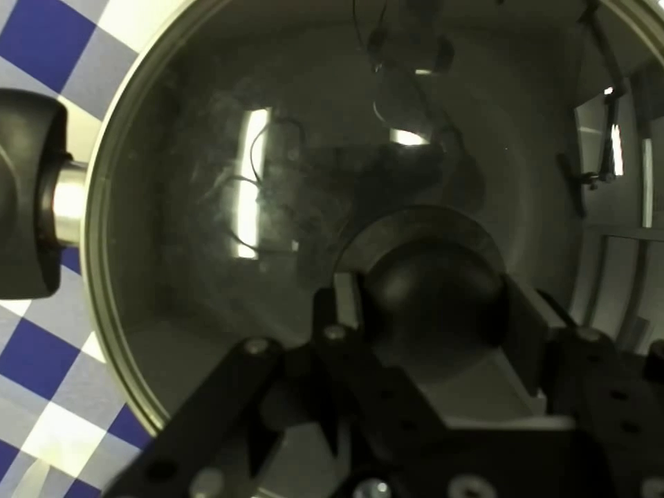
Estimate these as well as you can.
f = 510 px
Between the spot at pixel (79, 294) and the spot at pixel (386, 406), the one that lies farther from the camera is the spot at pixel (79, 294).
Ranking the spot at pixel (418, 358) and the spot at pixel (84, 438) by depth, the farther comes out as the spot at pixel (84, 438).
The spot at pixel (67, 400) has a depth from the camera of 329 millimeters.
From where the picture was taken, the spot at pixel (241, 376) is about 108 millimeters away.
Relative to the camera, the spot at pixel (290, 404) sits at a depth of 115 millimeters.
